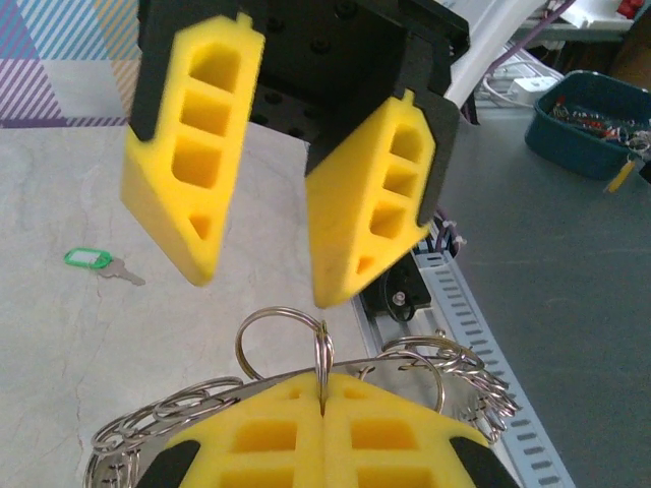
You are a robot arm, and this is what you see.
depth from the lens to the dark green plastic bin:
57.3 centimetres.
